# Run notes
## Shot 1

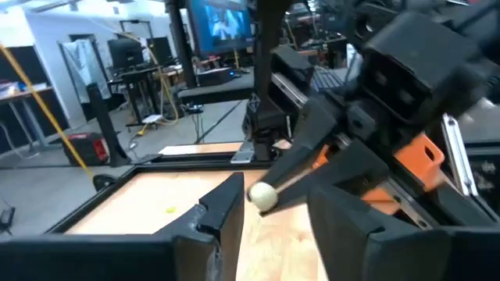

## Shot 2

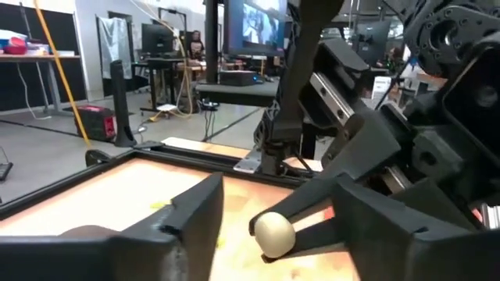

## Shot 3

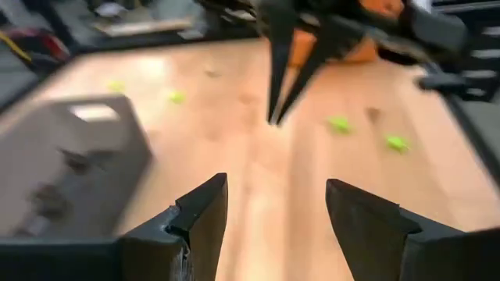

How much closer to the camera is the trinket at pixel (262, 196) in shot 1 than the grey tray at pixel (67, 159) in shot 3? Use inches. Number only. 6.9
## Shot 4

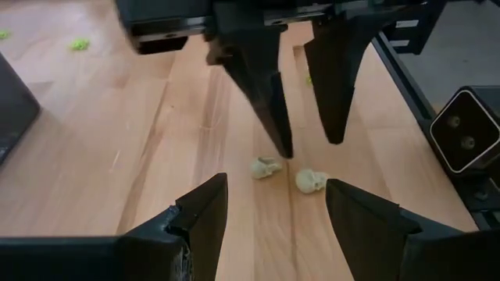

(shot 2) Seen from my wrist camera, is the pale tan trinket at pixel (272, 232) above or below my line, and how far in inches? 0.6 down
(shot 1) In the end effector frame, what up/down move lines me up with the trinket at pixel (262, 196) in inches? 1.1 down
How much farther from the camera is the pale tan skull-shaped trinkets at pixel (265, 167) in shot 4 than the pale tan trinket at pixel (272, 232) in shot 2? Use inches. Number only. 3.5
